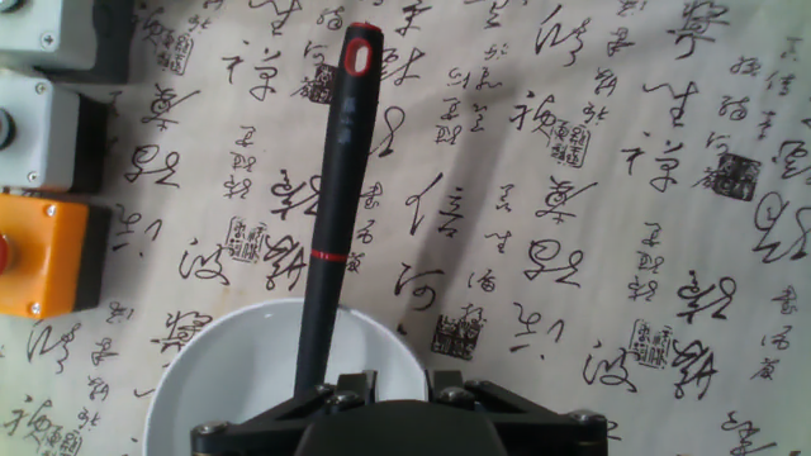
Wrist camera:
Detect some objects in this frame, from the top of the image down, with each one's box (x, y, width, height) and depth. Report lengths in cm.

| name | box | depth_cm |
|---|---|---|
| orange button box | [0, 194, 110, 125] | 37.7 |
| white bowl | [143, 298, 283, 158] | 39.3 |

